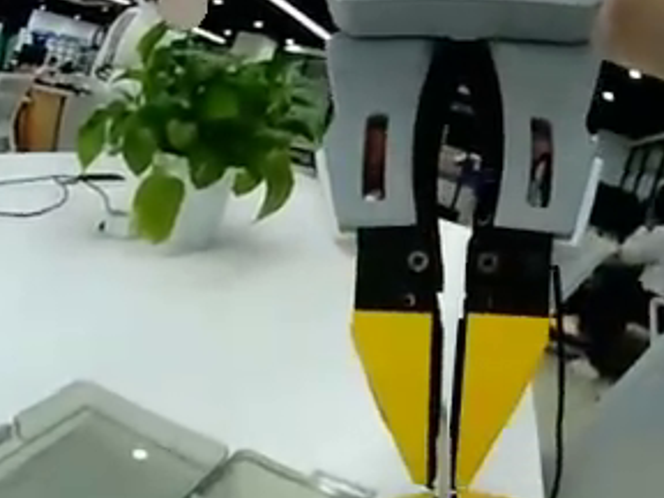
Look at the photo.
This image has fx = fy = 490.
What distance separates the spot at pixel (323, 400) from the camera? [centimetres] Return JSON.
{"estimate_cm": 39.3}

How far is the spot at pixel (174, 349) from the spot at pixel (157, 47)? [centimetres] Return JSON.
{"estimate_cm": 45.4}

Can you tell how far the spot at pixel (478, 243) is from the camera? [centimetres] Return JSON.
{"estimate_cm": 11.7}

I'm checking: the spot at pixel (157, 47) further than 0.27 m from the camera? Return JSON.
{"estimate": true}

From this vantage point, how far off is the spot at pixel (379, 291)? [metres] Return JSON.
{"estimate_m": 0.122}

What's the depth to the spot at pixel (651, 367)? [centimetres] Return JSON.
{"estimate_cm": 32.1}

